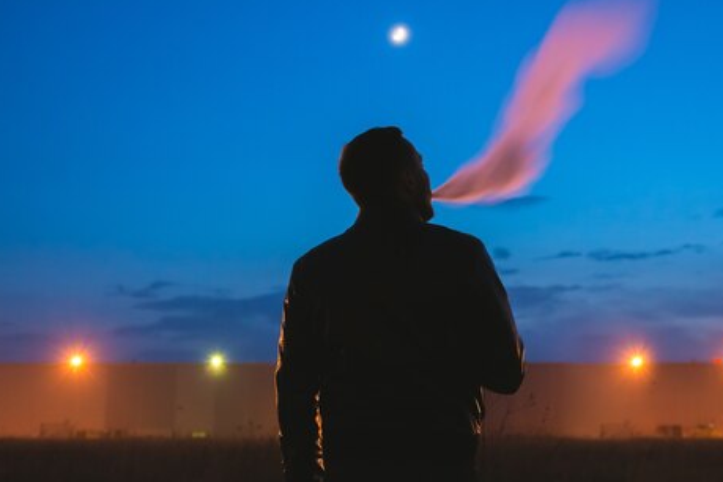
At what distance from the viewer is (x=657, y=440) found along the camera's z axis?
26435 mm

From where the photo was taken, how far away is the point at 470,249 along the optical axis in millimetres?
2413

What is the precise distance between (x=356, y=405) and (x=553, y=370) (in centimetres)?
3410

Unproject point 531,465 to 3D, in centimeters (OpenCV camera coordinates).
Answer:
(235, 310, 1253)

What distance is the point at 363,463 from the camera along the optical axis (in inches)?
95.4

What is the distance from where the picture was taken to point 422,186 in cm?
261

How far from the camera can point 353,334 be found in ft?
8.04

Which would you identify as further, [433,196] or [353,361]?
[433,196]

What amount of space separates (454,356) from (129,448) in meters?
17.0

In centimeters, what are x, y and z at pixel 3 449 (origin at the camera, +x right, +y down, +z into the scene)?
(-693, 405, 1816)

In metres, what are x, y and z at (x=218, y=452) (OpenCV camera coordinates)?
(-2.40, 3.56, 15.54)

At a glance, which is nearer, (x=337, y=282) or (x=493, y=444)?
(x=337, y=282)

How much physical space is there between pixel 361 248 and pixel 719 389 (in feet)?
116

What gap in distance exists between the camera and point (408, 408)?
2.37 m

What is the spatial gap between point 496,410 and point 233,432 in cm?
1000

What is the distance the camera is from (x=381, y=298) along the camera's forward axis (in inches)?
95.4

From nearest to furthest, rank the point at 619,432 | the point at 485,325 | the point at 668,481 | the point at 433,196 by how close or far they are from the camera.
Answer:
the point at 485,325
the point at 433,196
the point at 668,481
the point at 619,432

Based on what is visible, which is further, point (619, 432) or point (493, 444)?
point (619, 432)

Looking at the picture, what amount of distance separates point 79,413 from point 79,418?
23cm

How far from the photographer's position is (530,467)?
40.5ft

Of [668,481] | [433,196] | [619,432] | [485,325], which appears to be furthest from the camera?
[619,432]

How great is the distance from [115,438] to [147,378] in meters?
10.9

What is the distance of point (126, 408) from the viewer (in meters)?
36.3
